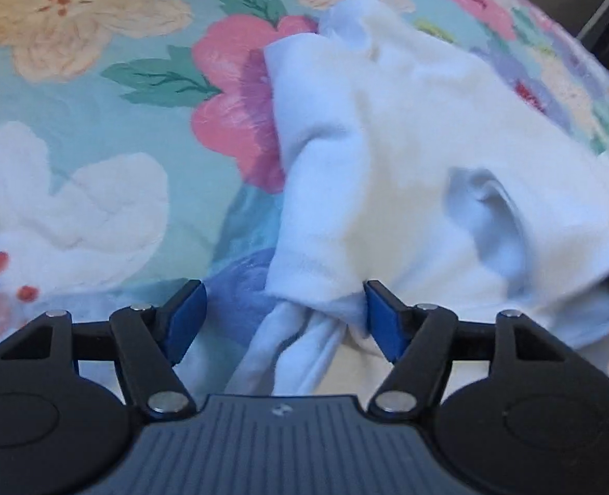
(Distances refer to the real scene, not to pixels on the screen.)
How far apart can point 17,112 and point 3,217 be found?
61 mm

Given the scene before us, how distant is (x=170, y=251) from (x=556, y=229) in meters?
0.19

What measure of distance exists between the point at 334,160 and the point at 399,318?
0.268ft

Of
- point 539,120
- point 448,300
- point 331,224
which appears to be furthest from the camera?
point 539,120

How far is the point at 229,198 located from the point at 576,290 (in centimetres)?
18.4

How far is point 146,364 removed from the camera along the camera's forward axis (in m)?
0.07

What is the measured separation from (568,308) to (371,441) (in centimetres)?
18.2

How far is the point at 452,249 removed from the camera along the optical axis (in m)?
0.18

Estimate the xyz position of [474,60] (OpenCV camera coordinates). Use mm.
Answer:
(140, -145, 263)

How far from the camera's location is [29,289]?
0.419 ft

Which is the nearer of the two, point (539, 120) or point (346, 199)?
point (346, 199)

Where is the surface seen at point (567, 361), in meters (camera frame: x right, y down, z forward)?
(0.059, 0.027, 0.070)

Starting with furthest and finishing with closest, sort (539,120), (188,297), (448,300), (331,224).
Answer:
(539,120) → (448,300) → (331,224) → (188,297)

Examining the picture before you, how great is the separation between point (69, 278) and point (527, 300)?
0.21 m

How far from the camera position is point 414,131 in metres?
0.21

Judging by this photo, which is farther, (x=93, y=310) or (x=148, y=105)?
(x=148, y=105)

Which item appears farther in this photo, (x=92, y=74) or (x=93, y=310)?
(x=92, y=74)

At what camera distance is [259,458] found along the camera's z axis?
0.170 ft

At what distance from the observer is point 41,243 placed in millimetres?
136

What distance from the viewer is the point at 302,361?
0.456ft

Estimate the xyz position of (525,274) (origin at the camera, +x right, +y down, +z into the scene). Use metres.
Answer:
(0.111, 0.017, 0.172)

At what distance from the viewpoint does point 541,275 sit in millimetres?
166

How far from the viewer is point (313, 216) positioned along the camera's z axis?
5.99 inches
